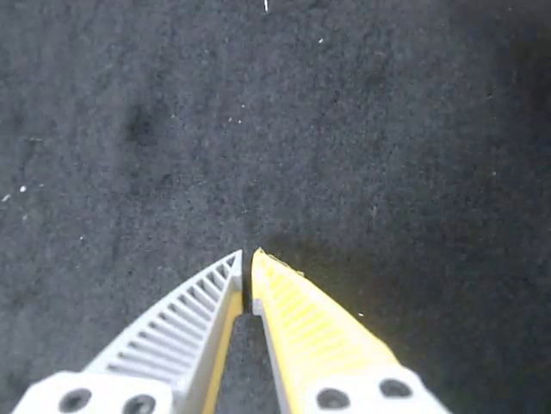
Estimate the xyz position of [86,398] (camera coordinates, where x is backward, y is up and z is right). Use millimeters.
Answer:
(-71, -36, -32)

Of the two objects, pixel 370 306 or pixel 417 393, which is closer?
pixel 417 393

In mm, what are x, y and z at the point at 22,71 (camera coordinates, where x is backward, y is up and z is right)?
(-150, 50, -93)

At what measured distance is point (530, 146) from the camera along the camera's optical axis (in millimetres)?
132

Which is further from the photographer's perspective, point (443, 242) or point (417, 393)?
point (443, 242)

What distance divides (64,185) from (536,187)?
16.5 cm

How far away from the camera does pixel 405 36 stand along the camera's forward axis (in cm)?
13.8

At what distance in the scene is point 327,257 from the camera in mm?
135

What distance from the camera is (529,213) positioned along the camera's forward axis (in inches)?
5.12

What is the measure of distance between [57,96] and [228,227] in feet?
0.269

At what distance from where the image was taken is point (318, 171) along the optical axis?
5.40 inches

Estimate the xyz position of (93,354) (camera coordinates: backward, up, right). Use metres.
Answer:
(-0.140, -0.054, -0.061)

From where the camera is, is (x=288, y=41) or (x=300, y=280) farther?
(x=288, y=41)

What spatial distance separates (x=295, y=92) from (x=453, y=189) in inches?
2.49

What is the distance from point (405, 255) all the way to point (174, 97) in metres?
0.099

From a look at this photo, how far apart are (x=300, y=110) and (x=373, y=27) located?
0.039m

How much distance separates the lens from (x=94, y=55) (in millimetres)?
148

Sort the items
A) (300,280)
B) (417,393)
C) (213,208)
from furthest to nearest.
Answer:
(213,208) → (300,280) → (417,393)

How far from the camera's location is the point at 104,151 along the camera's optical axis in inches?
5.70

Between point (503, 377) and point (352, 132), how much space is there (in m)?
0.094

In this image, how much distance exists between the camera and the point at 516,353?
4.99 inches

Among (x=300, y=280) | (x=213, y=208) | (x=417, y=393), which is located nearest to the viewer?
(x=417, y=393)

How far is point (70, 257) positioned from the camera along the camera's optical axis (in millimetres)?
143
